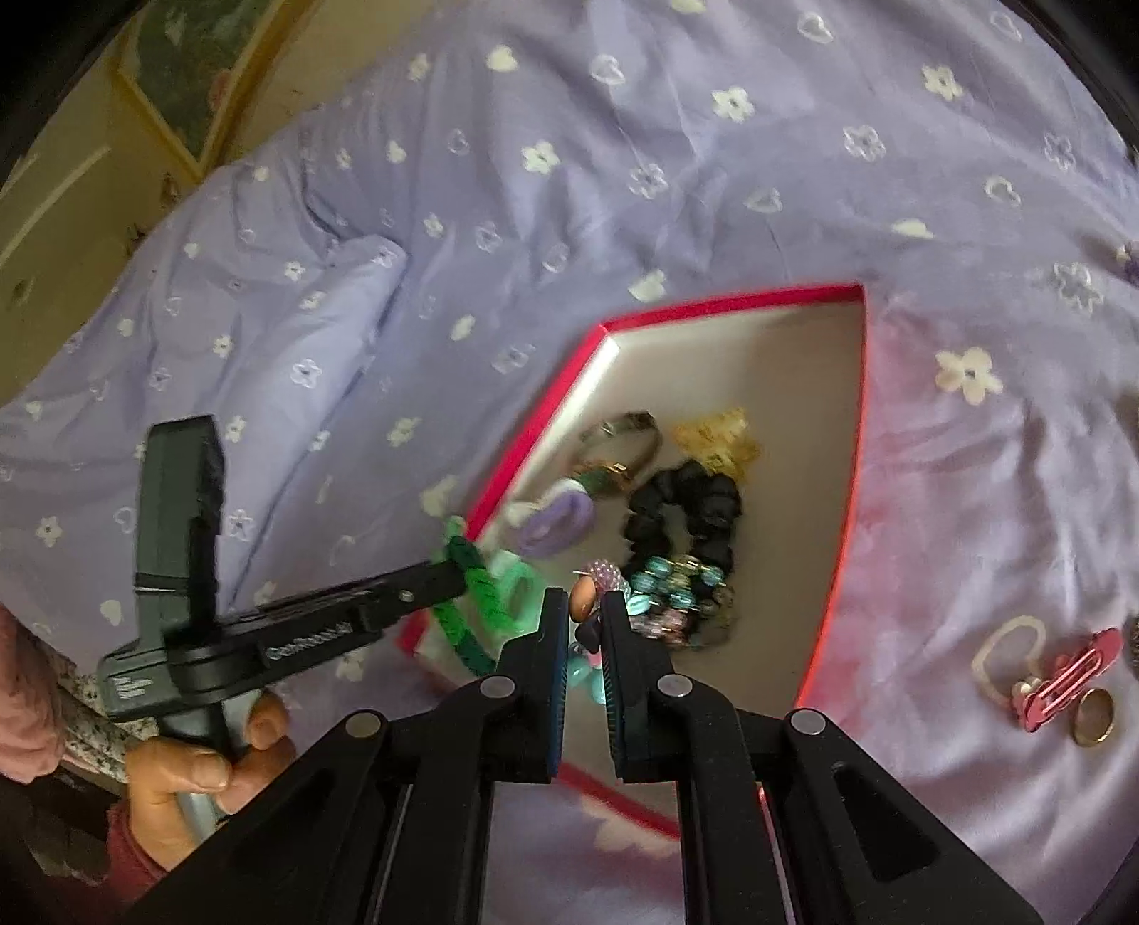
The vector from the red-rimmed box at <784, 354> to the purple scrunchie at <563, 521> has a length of 16.8 centimeters.
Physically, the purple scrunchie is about 5.3 centimeters in length.
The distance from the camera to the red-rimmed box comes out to 23.8 centimeters.
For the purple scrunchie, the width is 2.7 centimeters.
